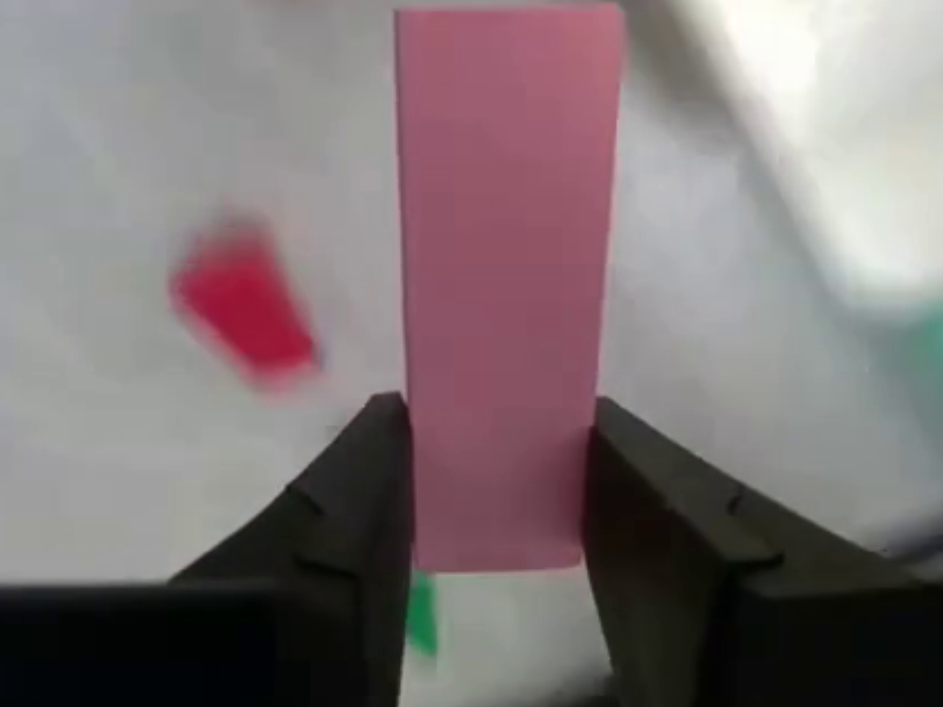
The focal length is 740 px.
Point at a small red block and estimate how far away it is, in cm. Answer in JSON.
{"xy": [226, 284], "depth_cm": 24.7}
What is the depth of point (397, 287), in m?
0.264
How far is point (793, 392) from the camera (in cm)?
28.6
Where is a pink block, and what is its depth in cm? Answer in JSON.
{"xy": [505, 70], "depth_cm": 8.0}
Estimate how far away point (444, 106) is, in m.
0.081
